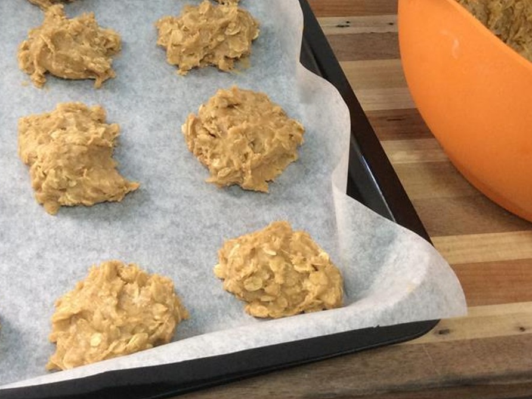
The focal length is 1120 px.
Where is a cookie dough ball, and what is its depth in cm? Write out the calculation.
Position in the image: (113, 315)
Opposite edges: (49, 340), (173, 290)
Size in pixels = sqrt((173 - 49)**2 + (340 - 290)**2) = 134 px
Real size ~ 6.6 cm
Depth = focal length * real size / size in pixels = 1120 * 6.6 / 134 = 55.2 cm
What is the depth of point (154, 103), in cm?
66.5
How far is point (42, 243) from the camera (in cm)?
59.1
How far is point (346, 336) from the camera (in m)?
0.533
